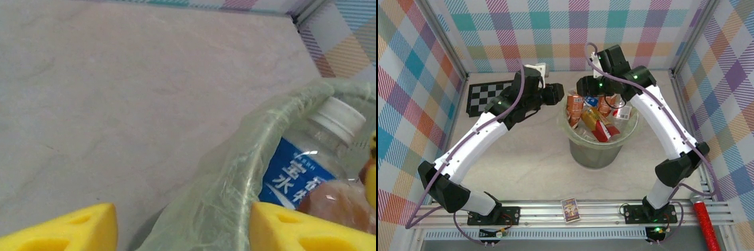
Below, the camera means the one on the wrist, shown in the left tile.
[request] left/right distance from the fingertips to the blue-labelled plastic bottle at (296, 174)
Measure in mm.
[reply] 73 mm to the right
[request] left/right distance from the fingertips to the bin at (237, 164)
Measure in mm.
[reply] 29 mm to the right
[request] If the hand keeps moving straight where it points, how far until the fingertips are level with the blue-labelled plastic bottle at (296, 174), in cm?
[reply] ~8.8 cm
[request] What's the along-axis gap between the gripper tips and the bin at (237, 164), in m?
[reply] ~0.065 m
